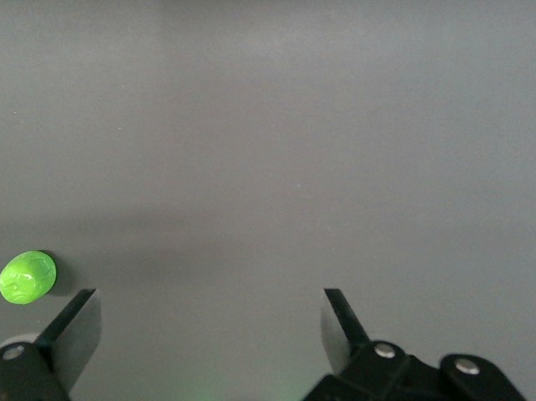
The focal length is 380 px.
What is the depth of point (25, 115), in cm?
57.9
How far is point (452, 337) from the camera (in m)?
0.643
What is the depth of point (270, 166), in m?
0.591
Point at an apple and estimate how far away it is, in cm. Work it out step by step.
Position in the image: (27, 277)
Endpoints: (16, 255), (38, 299)
Apparent span = sqrt((38 - 16)^2 + (299 - 255)^2) = 49 px
Actual span ≈ 7.9 cm
Depth = focal length * actual span / apparent span = 380 * 7.9 / 49 = 61.3 cm
